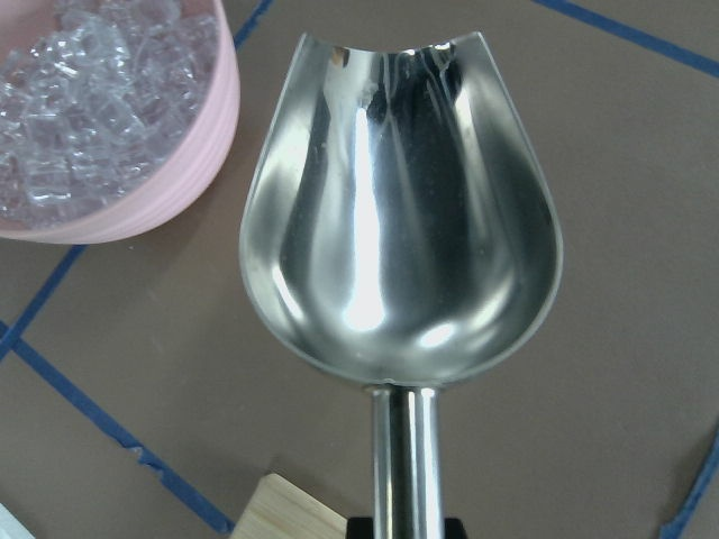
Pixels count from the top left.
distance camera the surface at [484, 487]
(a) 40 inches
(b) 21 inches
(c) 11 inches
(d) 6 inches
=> (c)
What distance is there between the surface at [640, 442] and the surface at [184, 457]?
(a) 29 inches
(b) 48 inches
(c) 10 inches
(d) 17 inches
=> (c)
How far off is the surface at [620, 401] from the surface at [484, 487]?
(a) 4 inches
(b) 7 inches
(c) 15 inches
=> (a)
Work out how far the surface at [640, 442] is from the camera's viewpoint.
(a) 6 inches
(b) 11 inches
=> (b)
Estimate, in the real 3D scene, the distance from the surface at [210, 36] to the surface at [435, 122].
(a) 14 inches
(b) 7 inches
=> (b)
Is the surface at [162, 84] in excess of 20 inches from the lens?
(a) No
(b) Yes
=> (a)
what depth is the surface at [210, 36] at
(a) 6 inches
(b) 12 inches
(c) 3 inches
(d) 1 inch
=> (b)
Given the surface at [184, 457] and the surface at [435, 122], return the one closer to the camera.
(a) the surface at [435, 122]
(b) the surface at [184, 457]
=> (a)
